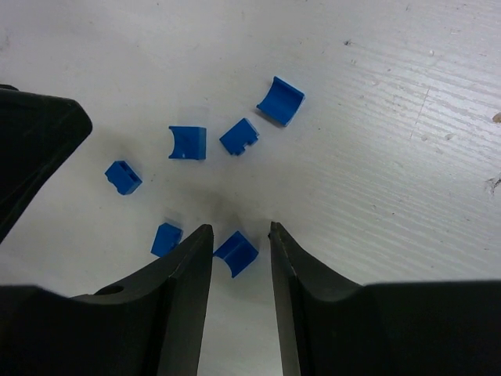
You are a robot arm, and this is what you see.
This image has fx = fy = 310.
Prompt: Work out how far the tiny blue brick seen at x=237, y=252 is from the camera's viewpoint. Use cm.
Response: around 15.5 centimetres

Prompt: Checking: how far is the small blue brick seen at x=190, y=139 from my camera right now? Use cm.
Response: around 15.0 centimetres

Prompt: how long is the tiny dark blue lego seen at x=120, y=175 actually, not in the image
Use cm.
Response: around 1.8 centimetres

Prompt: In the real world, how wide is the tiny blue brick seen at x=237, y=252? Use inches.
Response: around 0.6 inches

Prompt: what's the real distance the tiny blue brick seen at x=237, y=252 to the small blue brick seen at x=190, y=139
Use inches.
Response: around 2.4 inches

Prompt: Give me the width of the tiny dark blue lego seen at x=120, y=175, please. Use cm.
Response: around 1.2 centimetres

